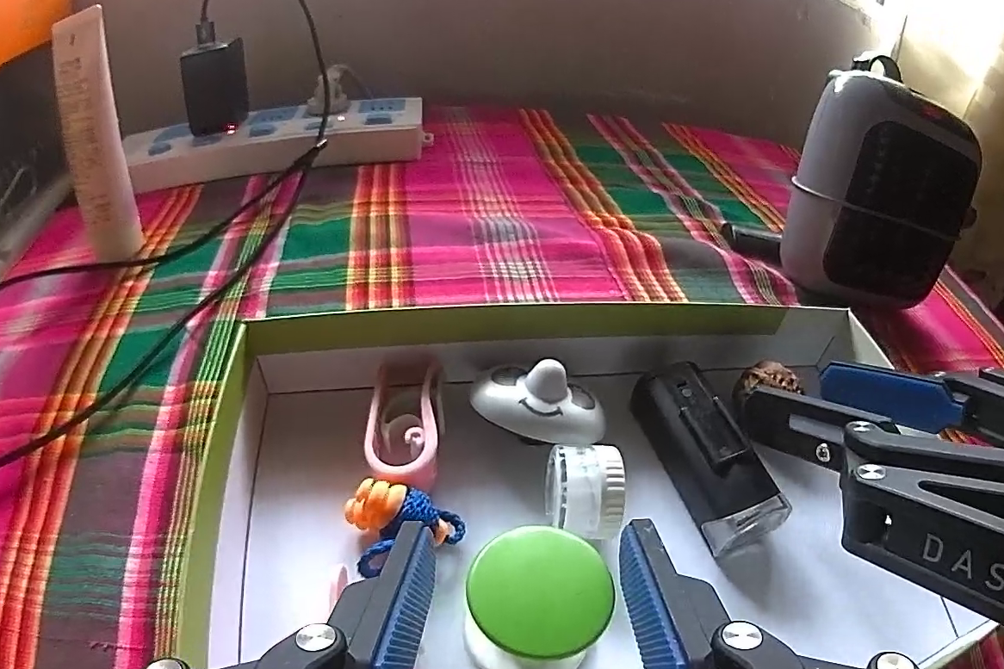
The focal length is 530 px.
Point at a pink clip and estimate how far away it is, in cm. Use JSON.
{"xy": [399, 437], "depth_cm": 15.4}
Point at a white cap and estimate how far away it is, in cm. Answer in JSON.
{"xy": [585, 480], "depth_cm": 13.9}
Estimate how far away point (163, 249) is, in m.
0.24
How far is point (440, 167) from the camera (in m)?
0.32
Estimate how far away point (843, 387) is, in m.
0.17
